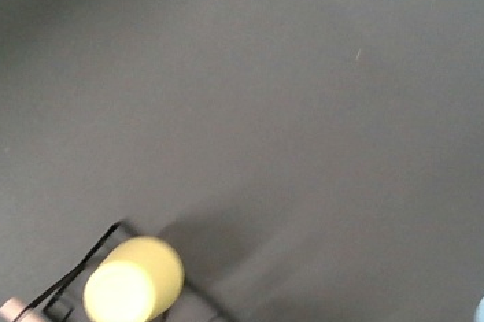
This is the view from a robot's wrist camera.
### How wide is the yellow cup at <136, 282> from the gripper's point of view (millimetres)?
62 millimetres.

